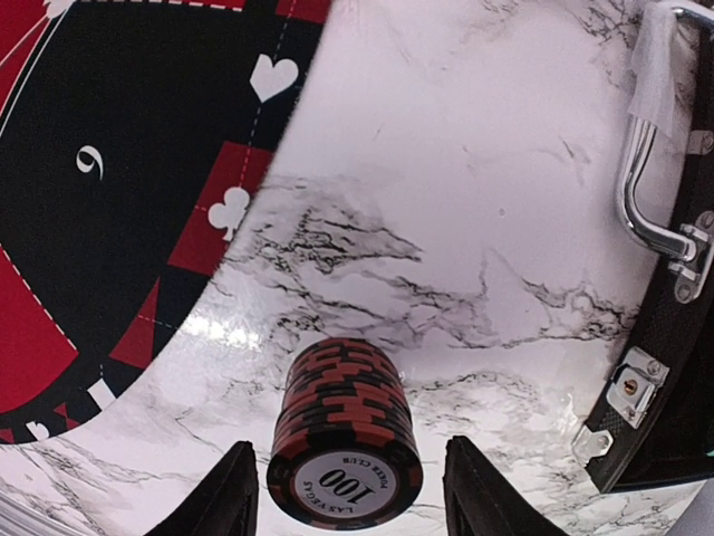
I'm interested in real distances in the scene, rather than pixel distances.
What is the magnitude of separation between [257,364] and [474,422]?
8.7 centimetres

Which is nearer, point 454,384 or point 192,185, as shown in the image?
point 192,185

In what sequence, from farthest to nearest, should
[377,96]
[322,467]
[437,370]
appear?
[437,370] → [377,96] → [322,467]

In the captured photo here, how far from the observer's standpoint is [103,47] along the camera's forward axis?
0.316ft

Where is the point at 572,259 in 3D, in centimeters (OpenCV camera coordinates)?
(8.2, -0.2, 12.4)

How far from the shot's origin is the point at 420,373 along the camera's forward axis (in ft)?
0.433

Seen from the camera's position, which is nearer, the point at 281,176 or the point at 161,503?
the point at 281,176

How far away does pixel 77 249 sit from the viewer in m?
0.113

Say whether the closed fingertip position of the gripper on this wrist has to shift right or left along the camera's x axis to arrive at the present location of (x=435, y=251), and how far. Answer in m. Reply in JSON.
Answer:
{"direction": "right", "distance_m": 0.027}

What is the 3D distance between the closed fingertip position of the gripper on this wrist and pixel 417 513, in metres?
0.091

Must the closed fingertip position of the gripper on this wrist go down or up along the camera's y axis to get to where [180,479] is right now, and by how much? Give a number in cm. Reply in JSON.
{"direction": "down", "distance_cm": 4.3}

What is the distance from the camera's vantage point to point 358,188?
0.115m

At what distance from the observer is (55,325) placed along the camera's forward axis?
0.392 feet

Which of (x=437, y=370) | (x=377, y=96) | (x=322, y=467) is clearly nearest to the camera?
(x=322, y=467)

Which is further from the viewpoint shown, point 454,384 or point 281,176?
point 454,384

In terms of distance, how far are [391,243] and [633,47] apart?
0.125 metres

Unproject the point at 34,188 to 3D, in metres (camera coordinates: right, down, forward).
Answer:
(-0.115, -0.028, 0.106)

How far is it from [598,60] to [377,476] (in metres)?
0.153

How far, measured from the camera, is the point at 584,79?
108 mm

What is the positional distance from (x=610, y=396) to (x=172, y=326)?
0.173 metres

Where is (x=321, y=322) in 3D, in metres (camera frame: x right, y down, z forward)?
(-0.009, 0.019, 0.125)

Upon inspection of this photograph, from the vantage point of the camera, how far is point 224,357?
0.127m

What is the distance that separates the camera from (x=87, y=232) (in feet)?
0.367

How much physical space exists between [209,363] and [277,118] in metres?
0.085

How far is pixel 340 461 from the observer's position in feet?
0.273

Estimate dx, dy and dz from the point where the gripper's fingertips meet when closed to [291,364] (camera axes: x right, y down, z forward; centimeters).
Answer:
(-2.1, -1.8, 3.5)
